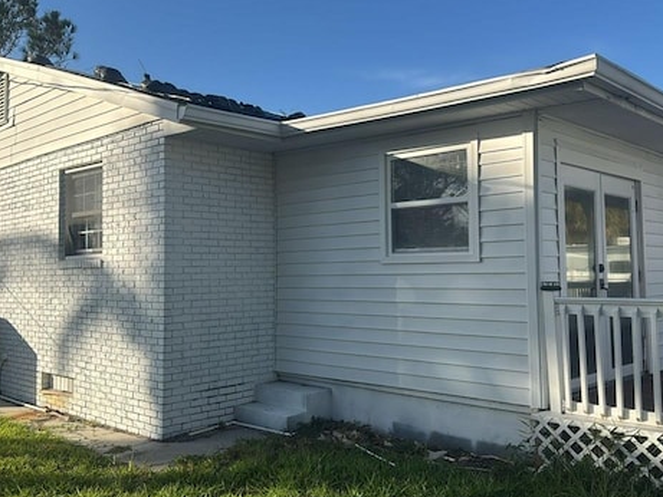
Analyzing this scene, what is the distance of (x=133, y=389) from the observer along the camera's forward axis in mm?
5920

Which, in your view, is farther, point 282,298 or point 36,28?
point 36,28

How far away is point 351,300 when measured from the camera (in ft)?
19.8

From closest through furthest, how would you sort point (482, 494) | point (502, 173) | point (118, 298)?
point (482, 494) → point (502, 173) → point (118, 298)

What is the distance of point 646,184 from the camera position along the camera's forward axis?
22.2 feet

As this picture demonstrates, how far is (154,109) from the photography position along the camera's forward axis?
546 cm

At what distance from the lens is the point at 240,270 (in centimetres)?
634

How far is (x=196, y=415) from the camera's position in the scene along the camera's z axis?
5895mm

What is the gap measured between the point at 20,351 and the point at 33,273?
3.30ft

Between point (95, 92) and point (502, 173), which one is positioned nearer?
point (502, 173)

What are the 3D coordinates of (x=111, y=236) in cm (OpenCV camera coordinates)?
(-223, -12, 626)

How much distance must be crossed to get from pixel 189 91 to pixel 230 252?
172cm

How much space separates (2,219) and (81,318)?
7.71ft

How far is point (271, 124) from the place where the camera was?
234 inches

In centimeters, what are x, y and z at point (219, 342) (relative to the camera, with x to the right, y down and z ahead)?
(-110, 92, 610)

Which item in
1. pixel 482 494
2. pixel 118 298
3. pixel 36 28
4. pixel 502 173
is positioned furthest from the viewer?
pixel 36 28

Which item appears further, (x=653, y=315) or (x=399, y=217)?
(x=399, y=217)

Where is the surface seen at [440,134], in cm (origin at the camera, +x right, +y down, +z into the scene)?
(95, -99, 546)

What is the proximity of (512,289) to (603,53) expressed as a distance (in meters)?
1.84

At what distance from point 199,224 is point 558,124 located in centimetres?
334

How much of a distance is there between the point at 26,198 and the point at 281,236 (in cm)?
333

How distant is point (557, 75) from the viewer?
4217mm

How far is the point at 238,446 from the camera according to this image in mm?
5272
